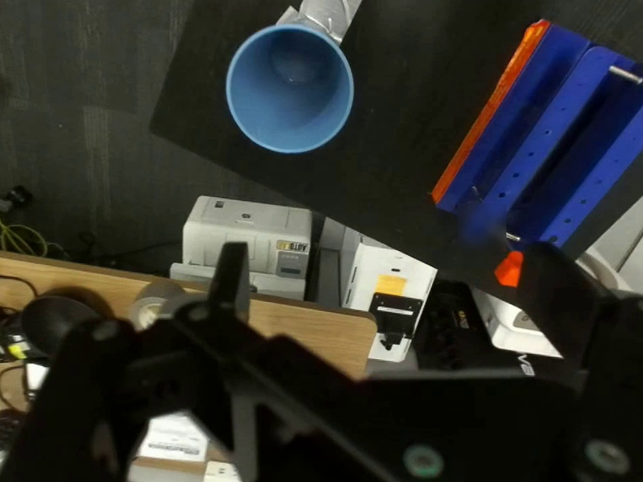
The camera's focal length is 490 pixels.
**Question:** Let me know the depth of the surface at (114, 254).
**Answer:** 69.3 in

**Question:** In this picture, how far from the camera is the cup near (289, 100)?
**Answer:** 17.3 in

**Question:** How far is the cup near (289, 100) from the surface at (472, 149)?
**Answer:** 7.4 in

